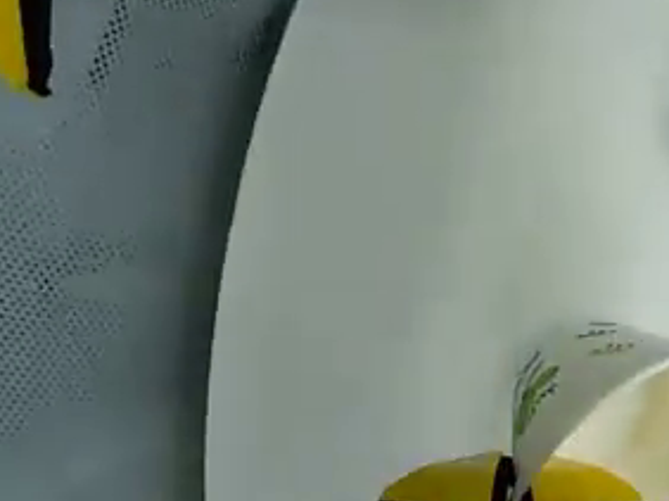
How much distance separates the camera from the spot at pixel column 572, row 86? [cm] 17.7
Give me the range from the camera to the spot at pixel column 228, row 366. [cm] 22.1
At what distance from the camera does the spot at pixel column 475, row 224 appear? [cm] 18.6
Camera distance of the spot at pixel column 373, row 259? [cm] 20.0
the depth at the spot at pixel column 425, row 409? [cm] 18.6
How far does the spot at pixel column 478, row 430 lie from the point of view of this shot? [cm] 17.7
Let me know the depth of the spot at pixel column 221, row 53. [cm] 25.2
